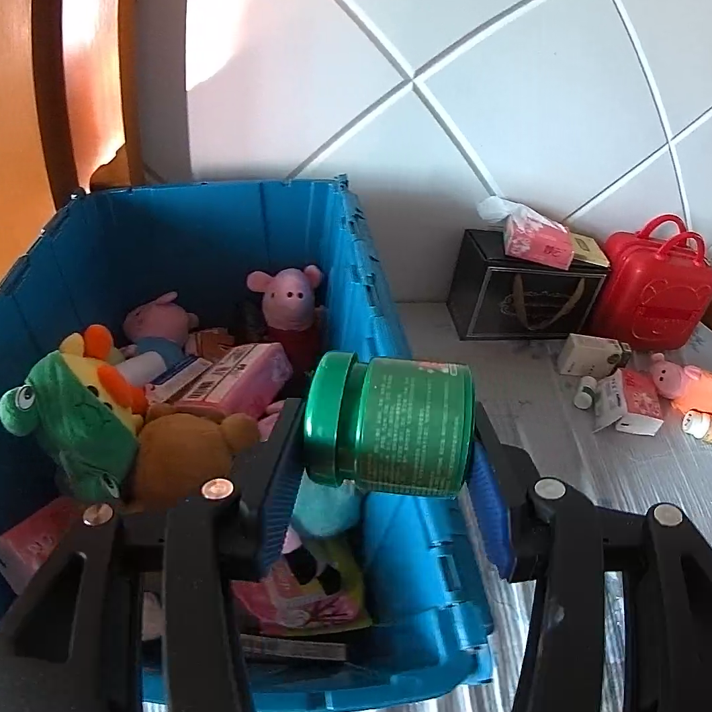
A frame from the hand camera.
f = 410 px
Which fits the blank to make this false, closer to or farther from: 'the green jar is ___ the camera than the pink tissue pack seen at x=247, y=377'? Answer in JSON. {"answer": "farther from"}
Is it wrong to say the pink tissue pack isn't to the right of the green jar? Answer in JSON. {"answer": "no"}
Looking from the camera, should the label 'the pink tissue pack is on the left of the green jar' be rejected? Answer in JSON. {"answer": "no"}
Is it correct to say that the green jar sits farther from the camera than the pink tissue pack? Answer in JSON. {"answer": "no"}
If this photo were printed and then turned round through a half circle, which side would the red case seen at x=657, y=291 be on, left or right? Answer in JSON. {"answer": "left"}
